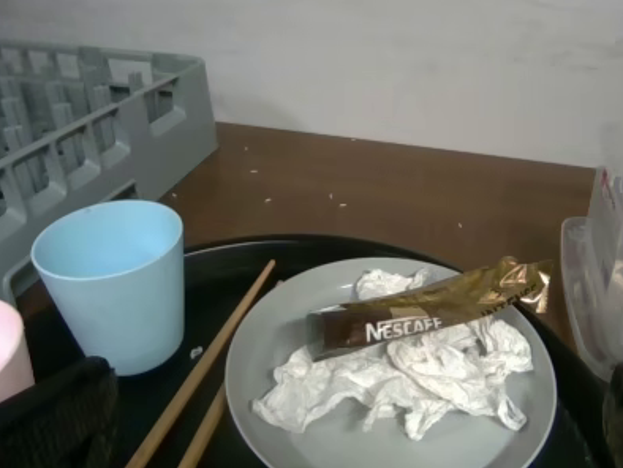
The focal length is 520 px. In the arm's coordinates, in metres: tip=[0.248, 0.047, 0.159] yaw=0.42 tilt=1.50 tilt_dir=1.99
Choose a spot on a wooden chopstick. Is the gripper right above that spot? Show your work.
Wooden chopstick: at (138, 460)
Where the gripper would land: below the image
Gap right in the image ≈ -0.102 m
Gap up in the image ≈ 0.090 m
Image right, in the arm's axes = (cos(yaw), sin(yaw)) = (cos(0.42), sin(0.42)) = (0.913, 0.408)
Image up, in the arm's axes = (-sin(yaw), cos(yaw)) = (-0.408, 0.913)
Move = gap right × image right + gap up × image up = -0.102 × (0.913, 0.408) + 0.090 × (-0.408, 0.913) = (-0.130, 0.041) m
Goal = tip + move = (0.248, 0.047) + (-0.130, 0.041) = (0.118, 0.088) m
Length of the move = √((-0.130)² + 0.041²) = 0.136 m
Lined up (within 0.02 m)? 0.136 ≥ 0.02, so no
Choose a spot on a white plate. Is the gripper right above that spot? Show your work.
White plate: at (468, 451)
Where the gripper would land: below the image
Gap right in the image ≈ 0.062 m
Gap up in the image ≈ 0.105 m
Image right, in the arm's axes = (cos(yaw), sin(yaw)) = (cos(0.42), sin(0.42)) = (0.913, 0.408)
Image up, in the arm's axes = (-sin(yaw), cos(yaw)) = (-0.408, 0.913)
Move = gap right × image right + gap up × image up = 0.062 × (0.913, 0.408) + 0.105 × (-0.408, 0.913) = (0.014, 0.121) m
Goal = tip + move = (0.248, 0.047) + (0.014, 0.121) = (0.262, 0.168) m
Length of the move = √(0.014² + 0.121²) = 0.122 m
Lined up (within 0.02 m)? 0.122 ≥ 0.02, so no
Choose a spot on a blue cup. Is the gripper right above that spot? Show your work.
Blue cup: at (106, 253)
Where the gripper would land: below the image
Gap right in the image ≈ -0.155 m
Gap up in the image ≈ 0.195 m
Image right, in the arm's axes = (cos(yaw), sin(yaw)) = (cos(0.42), sin(0.42)) = (0.913, 0.408)
Image up, in the arm's axes = (-sin(yaw), cos(yaw)) = (-0.408, 0.913)
Move = gap right × image right + gap up × image up = -0.155 × (0.913, 0.408) + 0.195 × (-0.408, 0.913) = (-0.221, 0.115) m
Goal = tip + move = (0.248, 0.047) + (-0.221, 0.115) = (0.027, 0.162) m
Length of the move = √((-0.221)² + 0.115²) = 0.249 m
Lined up (within 0.02 m)? 0.249 ≥ 0.02, so no
